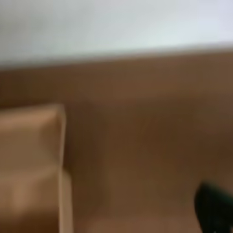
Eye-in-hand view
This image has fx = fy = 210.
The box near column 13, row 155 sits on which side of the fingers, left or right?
Left.

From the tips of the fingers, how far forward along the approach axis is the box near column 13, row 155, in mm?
Around 287 mm.

